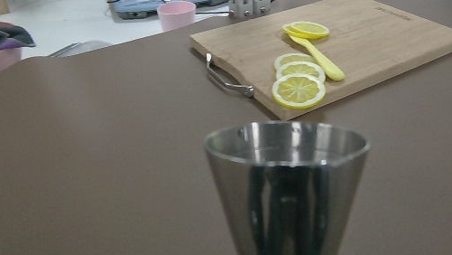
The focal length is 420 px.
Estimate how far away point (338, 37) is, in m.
0.598
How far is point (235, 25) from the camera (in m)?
0.649
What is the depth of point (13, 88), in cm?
53.2
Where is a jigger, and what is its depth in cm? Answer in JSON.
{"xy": [285, 177], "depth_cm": 9.9}
